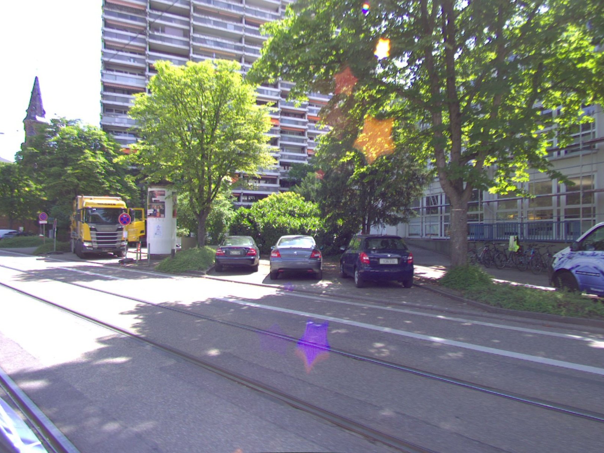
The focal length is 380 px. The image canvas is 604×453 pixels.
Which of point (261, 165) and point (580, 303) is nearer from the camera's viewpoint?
point (580, 303)

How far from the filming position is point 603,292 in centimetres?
818

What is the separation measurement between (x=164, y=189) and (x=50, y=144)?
15.2 meters

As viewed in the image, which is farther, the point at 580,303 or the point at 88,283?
the point at 88,283

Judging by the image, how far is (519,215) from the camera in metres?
21.3

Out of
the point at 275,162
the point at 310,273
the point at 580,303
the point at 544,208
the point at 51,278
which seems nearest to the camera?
the point at 580,303

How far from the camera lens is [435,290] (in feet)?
32.9

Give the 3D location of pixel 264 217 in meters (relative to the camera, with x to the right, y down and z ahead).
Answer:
(-2.36, -0.57, 23.61)

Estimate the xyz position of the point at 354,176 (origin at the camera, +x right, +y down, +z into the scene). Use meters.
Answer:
(2.33, -2.18, 16.75)

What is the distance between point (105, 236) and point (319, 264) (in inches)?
632

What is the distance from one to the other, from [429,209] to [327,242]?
9010 millimetres

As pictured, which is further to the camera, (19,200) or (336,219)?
(19,200)

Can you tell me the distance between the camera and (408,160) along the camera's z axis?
16002mm

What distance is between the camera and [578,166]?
54.3 ft

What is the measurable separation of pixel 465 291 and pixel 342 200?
307 inches

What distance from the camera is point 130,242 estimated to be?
23.4m

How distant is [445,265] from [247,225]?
37.5 ft

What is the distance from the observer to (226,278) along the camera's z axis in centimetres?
1393

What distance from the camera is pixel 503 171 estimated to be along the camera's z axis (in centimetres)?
1321

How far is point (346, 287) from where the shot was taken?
11388 millimetres

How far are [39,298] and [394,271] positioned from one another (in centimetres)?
894

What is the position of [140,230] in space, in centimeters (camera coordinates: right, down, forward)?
(-1018, 21, 2375)

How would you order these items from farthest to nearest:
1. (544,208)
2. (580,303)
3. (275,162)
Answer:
(544,208) > (275,162) > (580,303)
